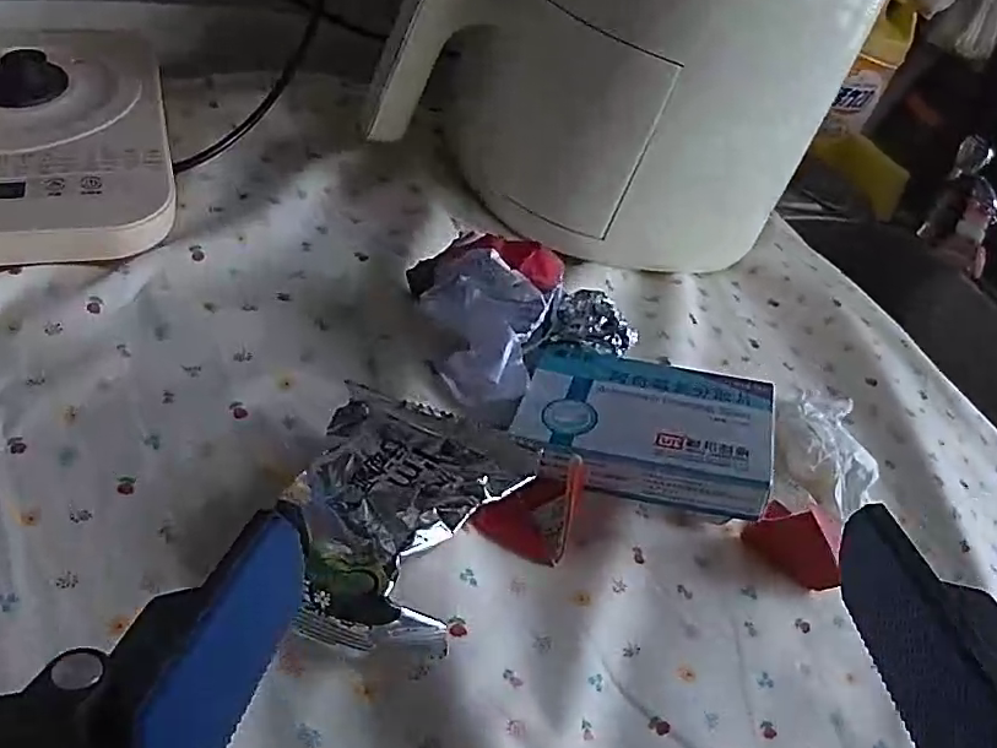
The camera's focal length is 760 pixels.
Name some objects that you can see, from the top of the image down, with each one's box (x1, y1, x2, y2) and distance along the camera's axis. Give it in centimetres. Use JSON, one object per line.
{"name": "crumpled clear plastic bag", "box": [418, 246, 553, 423], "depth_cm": 31.0}
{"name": "crumpled silver foil wrapper", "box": [529, 288, 638, 358], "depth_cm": 33.1}
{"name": "blue and white box", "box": [510, 348, 774, 519], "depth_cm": 28.8}
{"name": "crumpled silver foil wrapper", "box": [286, 384, 537, 655], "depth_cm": 23.8}
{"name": "crumpled clear plastic bag", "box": [775, 391, 878, 522], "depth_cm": 34.1}
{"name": "red paper scrap", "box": [471, 456, 586, 567], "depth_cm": 27.5}
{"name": "red paper scrap", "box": [741, 500, 842, 591], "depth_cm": 29.2}

